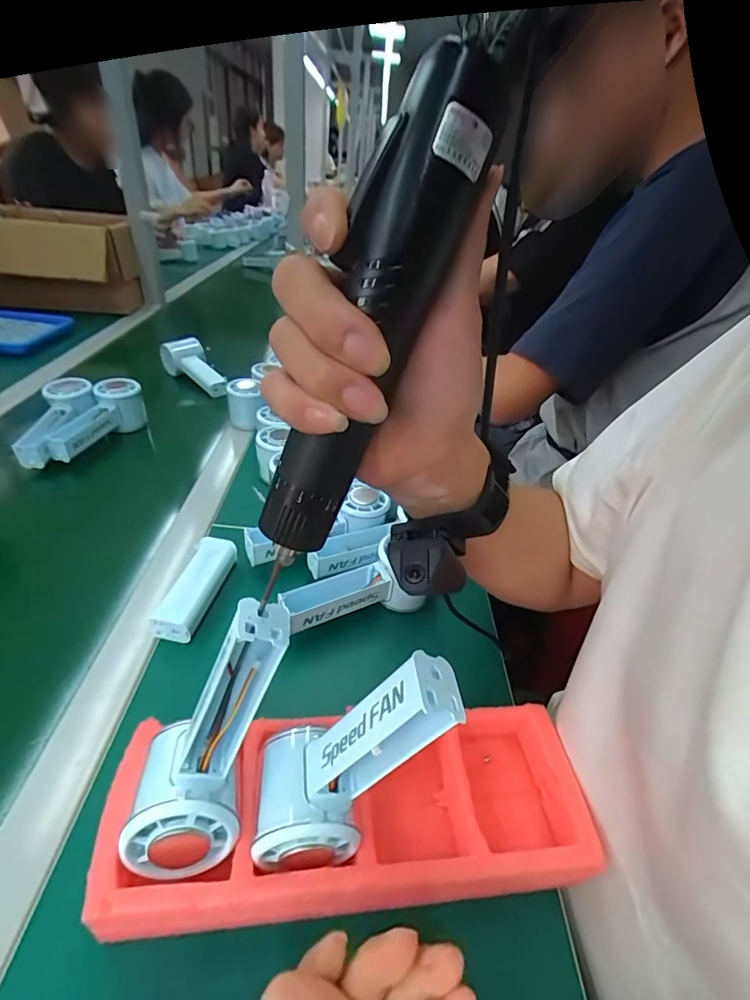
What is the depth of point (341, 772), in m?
0.21
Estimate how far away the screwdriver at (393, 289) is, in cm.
18.6
